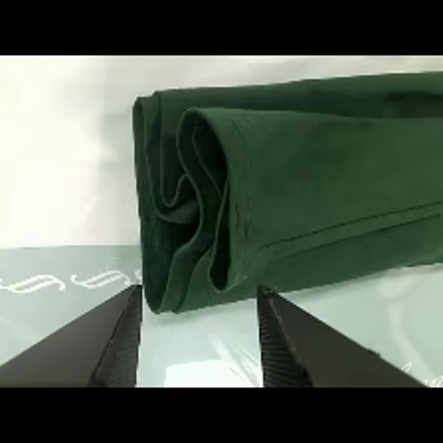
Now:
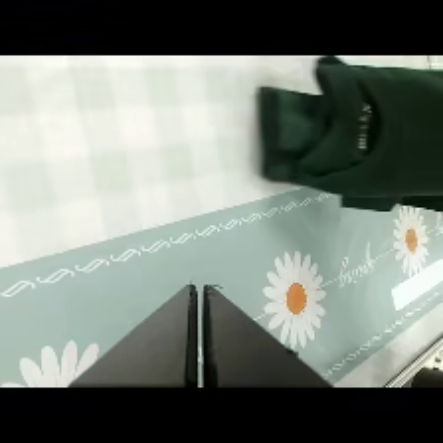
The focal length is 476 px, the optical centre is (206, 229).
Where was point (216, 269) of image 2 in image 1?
out of view
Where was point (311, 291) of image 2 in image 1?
out of view
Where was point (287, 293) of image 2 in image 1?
out of view
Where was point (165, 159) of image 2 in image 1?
out of view
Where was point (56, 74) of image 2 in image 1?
out of view
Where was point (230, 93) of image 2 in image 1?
out of view
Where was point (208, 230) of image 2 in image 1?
out of view
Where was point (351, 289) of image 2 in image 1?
out of view
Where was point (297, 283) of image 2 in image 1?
out of view
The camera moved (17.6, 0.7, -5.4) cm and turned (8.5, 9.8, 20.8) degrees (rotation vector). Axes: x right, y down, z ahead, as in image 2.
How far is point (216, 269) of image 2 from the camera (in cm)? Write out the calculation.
In image 1: out of view, so can't triangulate
Estimated depth ≈ 50.4 cm
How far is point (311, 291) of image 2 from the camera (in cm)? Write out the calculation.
In image 1: out of view, so can't triangulate
Estimated depth ≈ 60.0 cm
